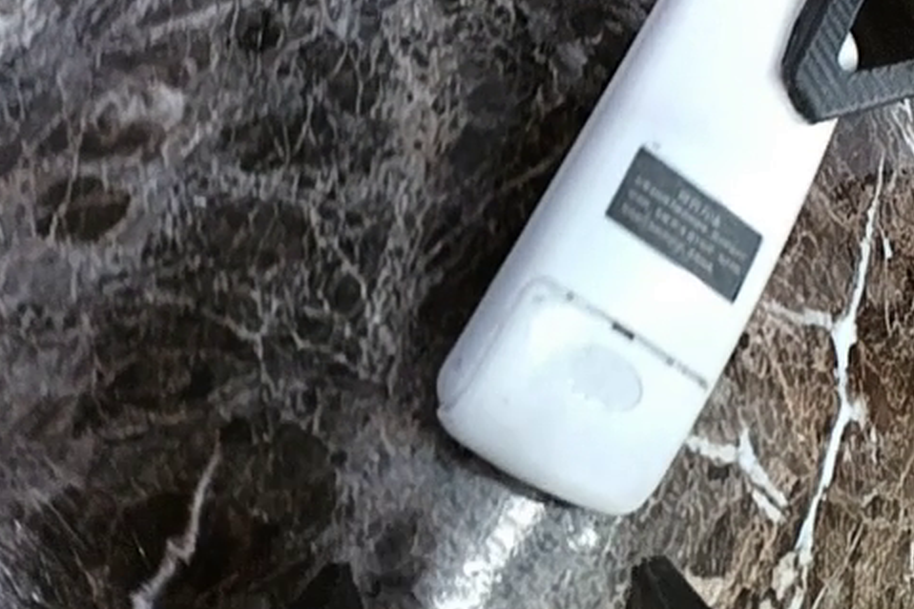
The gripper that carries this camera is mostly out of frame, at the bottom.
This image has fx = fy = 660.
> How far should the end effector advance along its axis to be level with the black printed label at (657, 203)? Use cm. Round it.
I'd say 6 cm.
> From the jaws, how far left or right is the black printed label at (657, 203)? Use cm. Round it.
About 3 cm right.
